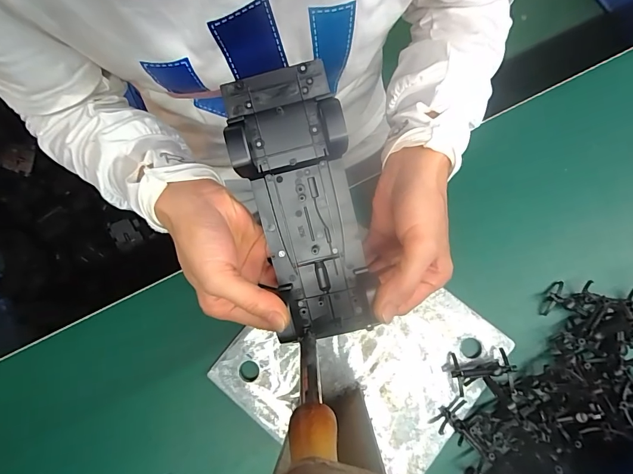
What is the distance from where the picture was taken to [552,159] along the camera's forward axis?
384 millimetres

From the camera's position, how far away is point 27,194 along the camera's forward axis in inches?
37.18

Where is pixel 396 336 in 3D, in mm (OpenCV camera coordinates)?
(72, 89, 334)

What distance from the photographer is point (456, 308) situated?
33.5cm

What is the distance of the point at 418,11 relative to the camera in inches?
14.39

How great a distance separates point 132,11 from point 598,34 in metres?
1.481

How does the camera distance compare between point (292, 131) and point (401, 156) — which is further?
point (401, 156)

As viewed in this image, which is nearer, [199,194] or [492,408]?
[199,194]

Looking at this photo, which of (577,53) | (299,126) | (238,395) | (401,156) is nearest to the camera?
(299,126)

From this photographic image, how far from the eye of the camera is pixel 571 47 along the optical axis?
4.163 feet

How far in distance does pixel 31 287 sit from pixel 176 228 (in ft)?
3.099

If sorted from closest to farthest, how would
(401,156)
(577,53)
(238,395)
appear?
(401,156) < (238,395) < (577,53)

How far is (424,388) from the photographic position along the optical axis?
32.6cm

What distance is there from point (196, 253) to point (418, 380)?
0.219m

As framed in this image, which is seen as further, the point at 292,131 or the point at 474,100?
the point at 474,100

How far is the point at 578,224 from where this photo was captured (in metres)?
0.366

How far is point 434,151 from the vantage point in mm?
281

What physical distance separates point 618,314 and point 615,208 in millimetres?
112

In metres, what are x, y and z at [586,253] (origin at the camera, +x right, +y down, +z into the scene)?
(0.258, 0.016, 0.356)

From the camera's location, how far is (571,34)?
1271mm

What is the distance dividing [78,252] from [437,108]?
0.973 metres

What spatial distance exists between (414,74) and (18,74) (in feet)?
1.028

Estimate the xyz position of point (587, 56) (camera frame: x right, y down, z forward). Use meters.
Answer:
(0.891, -0.593, 1.223)
